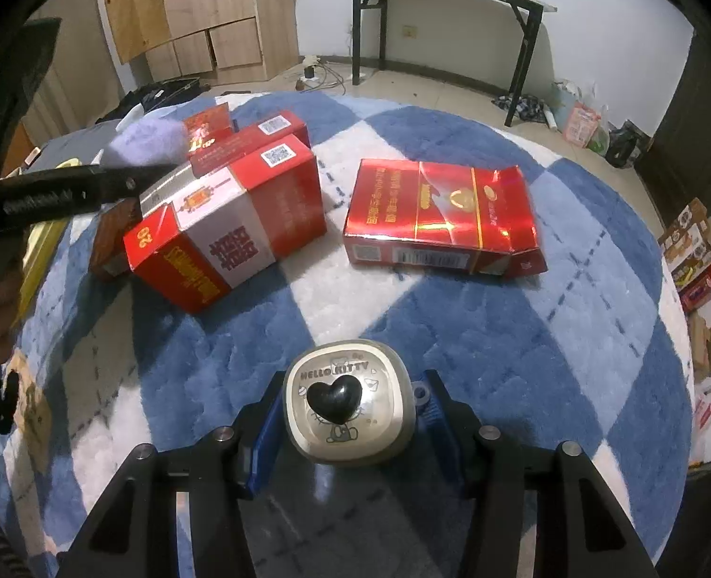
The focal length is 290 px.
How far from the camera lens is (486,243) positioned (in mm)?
127

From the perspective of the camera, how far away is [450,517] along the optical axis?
0.313 feet

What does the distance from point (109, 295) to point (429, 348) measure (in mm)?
216

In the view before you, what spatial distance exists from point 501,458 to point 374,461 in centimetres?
4.5

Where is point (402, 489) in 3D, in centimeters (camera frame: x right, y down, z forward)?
(2.0, 8.3, 10.4)

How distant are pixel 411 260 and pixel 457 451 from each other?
0.311 feet

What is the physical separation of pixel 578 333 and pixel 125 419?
0.26 metres

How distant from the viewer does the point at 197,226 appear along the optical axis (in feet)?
0.35

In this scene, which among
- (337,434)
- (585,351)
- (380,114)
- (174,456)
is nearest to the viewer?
(174,456)

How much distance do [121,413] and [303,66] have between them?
2.13 metres

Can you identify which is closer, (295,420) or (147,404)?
(295,420)

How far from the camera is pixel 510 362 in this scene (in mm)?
125

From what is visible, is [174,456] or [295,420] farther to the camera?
[295,420]

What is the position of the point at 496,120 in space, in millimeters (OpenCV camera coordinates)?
(695, -854, 1209)

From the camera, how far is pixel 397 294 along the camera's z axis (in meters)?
0.15

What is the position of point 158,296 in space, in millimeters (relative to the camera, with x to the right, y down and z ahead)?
(-123, 2, 159)

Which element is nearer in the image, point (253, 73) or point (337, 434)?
point (337, 434)

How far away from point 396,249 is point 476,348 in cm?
5.9

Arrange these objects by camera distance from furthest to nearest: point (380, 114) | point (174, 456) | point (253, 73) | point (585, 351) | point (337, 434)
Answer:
point (253, 73) > point (380, 114) > point (585, 351) > point (337, 434) > point (174, 456)

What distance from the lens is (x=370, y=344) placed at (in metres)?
0.10

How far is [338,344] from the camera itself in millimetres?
105

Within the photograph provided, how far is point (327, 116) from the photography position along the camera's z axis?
0.751 ft

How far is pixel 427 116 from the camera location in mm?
224
